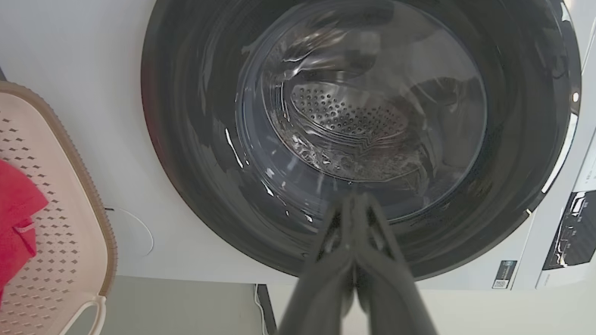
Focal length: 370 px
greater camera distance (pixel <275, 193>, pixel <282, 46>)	pixel <275, 193>
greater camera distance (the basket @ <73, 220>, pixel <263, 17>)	basket @ <73, 220>
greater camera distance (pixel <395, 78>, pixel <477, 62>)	pixel <395, 78>
